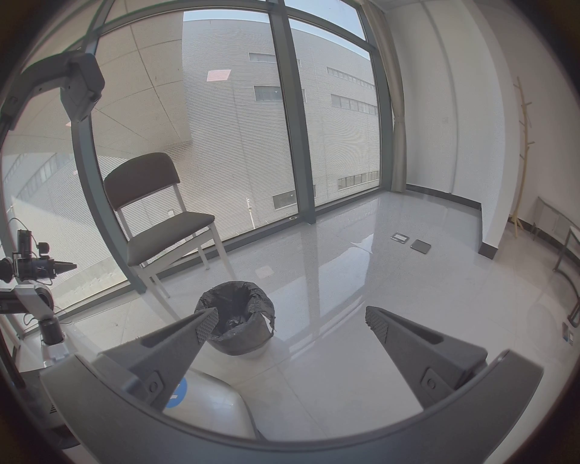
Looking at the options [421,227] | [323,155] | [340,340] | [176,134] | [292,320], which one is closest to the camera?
[340,340]

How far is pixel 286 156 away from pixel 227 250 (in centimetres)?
90.9

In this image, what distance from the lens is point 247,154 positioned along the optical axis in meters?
1.08

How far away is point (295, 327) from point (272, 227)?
2.804ft

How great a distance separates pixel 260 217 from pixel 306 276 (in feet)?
2.24

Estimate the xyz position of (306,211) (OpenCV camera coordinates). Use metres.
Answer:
(0.143, -0.187, 1.385)

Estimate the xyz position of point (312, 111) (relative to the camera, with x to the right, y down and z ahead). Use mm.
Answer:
(200, -1092, 1194)

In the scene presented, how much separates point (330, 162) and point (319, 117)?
452 mm

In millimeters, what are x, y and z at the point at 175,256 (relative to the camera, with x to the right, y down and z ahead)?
(-436, 92, 509)

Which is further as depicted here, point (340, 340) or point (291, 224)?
point (291, 224)

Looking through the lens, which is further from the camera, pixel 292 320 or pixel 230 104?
pixel 230 104

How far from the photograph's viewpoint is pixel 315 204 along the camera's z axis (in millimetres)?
1555

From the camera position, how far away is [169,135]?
75.4 cm

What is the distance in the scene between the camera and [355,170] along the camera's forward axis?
5.654 ft

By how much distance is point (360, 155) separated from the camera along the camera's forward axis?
1695 millimetres

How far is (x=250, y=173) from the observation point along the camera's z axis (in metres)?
1.14

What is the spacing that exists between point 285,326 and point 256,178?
3.391ft

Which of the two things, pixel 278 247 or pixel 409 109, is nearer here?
pixel 278 247

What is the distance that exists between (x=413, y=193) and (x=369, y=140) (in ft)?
3.19

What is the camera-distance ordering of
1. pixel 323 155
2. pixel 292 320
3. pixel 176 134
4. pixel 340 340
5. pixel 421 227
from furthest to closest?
pixel 323 155
pixel 421 227
pixel 176 134
pixel 292 320
pixel 340 340

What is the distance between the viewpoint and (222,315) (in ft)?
1.63

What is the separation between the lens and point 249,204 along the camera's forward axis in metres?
1.23

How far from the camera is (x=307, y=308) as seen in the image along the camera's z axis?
66.8 cm
